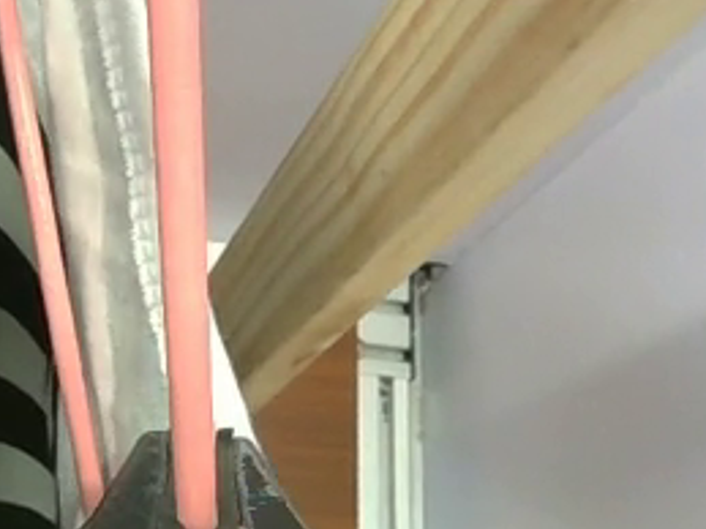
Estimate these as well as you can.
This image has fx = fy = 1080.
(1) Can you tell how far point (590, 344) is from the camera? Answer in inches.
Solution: 20.2 in
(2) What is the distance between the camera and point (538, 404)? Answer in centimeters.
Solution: 55.0 cm
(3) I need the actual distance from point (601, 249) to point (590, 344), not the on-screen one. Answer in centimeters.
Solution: 4.5 cm
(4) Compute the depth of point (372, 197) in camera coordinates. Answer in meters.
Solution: 0.244 m
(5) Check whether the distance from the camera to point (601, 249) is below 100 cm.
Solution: yep
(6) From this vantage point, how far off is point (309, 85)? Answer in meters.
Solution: 0.491 m
